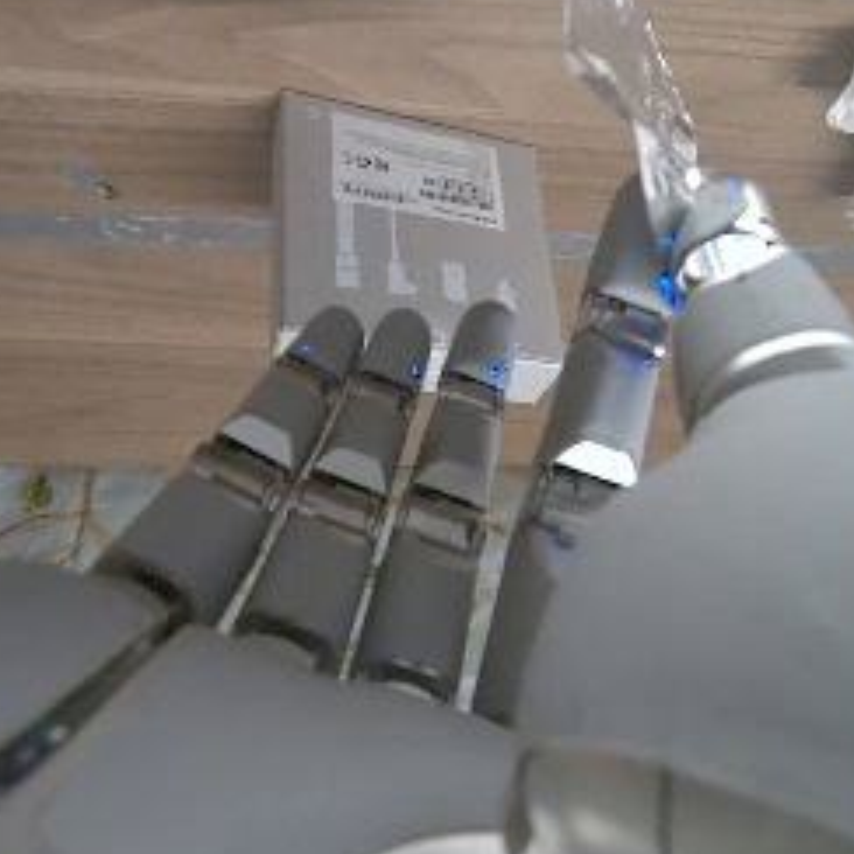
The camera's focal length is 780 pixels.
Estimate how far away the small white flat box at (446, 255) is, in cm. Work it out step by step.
Real size ≈ 11.1 cm
Opposite edges: (270, 218), (554, 278)
Size in pixels = sqrt((554 - 270)^2 + (278 - 218)^2) = 290 px
Distance = focal length * real size / size in pixels = 780 * 11.1 / 290 = 29.9 cm
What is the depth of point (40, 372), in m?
0.464
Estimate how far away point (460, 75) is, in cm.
30.1
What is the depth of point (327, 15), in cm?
27.4
